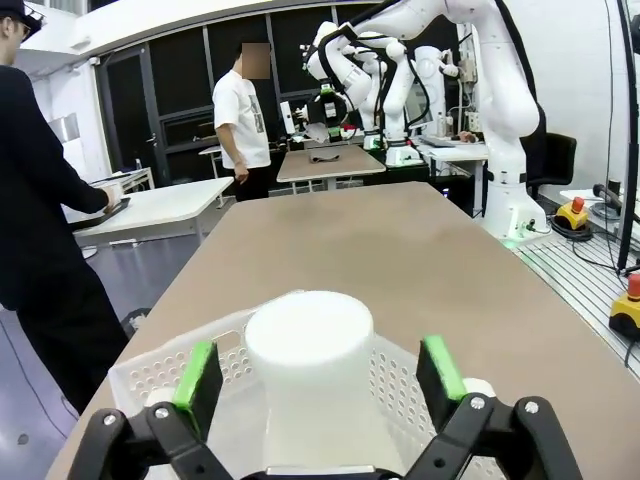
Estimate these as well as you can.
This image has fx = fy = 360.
The point at (594,275) appears at a camera distance of 0.68 m.
The distance from the camera to the point at (165,256) is 3.27 m.
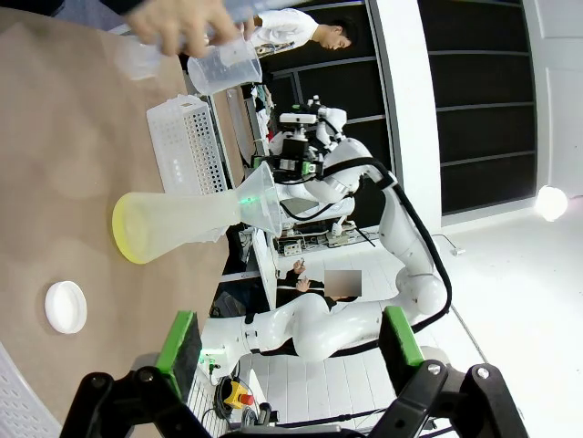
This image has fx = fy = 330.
The point at (260,179) appears at a camera distance of 0.40 m.
The distance from the camera to the point at (381,293) is 3.88 m.
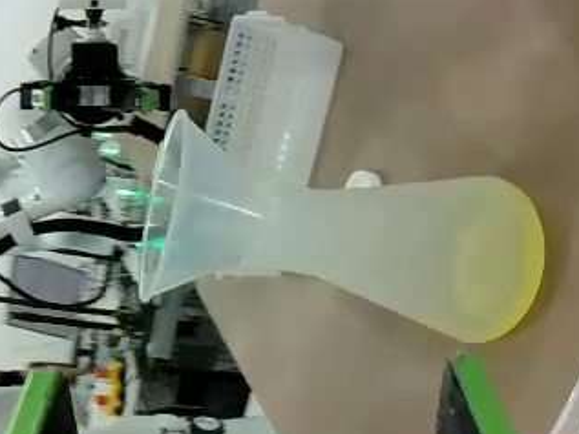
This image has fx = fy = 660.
The point at (344,327) appears at a camera distance of 0.59 m.
The distance from the camera to the point at (488,236) is 0.36 m.
